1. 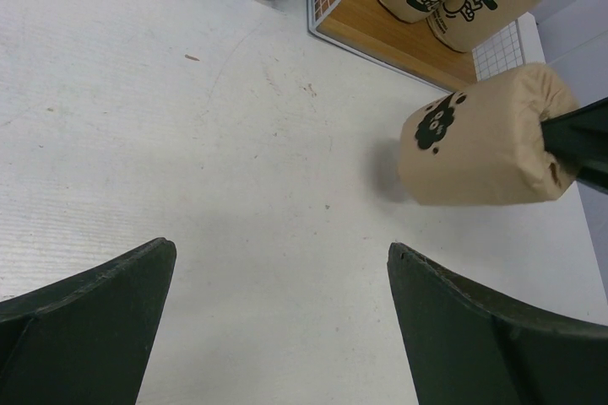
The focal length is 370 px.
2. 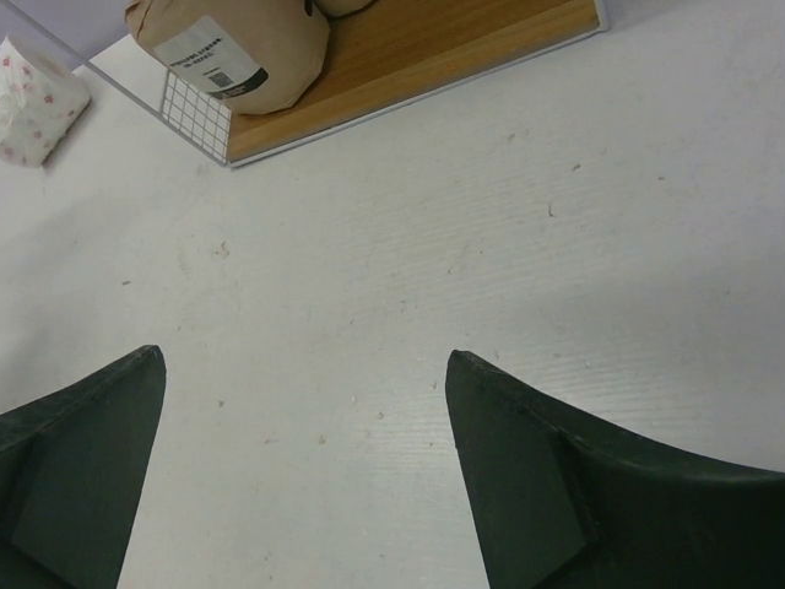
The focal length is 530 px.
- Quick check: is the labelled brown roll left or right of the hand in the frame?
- left
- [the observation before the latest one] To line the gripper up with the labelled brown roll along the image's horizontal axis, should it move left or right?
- right
